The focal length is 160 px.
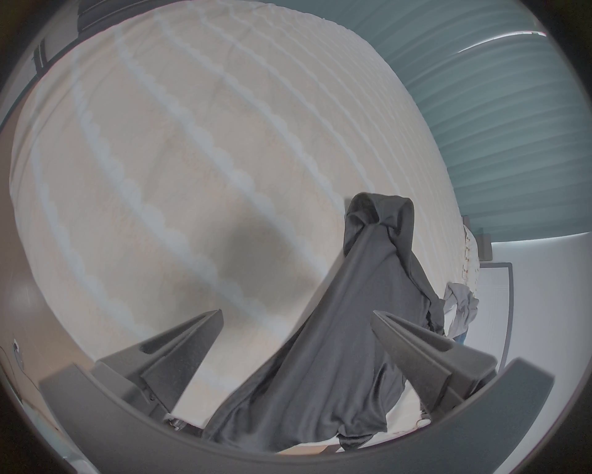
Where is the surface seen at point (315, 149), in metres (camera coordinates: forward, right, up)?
(0.178, 0.025, 0.105)

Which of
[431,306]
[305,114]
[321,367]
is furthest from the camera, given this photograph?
[431,306]

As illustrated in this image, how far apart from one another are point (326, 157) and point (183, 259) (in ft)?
0.620

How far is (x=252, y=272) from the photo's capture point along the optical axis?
0.135 meters

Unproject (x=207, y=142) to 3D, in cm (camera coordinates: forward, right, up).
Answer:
(12.0, -7.9, 8.5)

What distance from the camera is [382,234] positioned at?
218 millimetres

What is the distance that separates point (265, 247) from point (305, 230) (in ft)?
0.150

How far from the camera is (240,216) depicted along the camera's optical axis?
0.436 feet

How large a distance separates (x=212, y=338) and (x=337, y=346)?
154mm

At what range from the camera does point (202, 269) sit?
0.378 ft

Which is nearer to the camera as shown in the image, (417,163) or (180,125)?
(180,125)

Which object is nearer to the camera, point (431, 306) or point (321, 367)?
point (321, 367)

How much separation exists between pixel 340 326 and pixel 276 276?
10.4 centimetres

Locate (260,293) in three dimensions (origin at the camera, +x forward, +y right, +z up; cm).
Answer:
(13.6, -3.1, -5.1)

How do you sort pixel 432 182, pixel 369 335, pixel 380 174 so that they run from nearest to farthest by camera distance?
pixel 369 335 < pixel 380 174 < pixel 432 182

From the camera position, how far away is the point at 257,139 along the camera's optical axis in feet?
0.471

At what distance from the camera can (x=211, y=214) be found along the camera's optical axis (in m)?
0.121

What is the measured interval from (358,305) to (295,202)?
0.150 m

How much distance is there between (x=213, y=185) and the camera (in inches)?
4.84

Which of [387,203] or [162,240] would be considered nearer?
[162,240]

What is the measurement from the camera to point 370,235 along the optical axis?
18.9 centimetres

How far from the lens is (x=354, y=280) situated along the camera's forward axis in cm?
17.8

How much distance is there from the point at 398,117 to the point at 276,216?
1.737 feet
